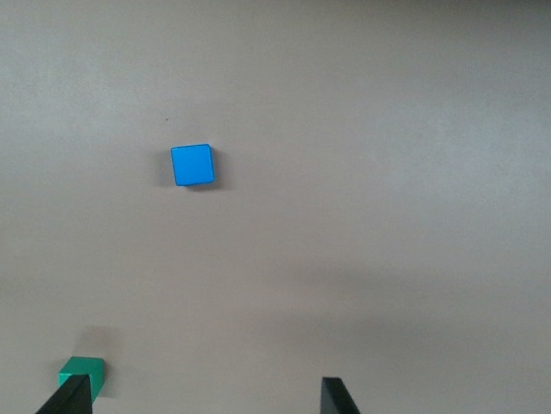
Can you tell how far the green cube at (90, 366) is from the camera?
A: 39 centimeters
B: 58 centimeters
B
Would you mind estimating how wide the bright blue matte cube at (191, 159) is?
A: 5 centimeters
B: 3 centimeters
A
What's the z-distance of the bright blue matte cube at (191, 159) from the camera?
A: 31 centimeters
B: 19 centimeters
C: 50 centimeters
C
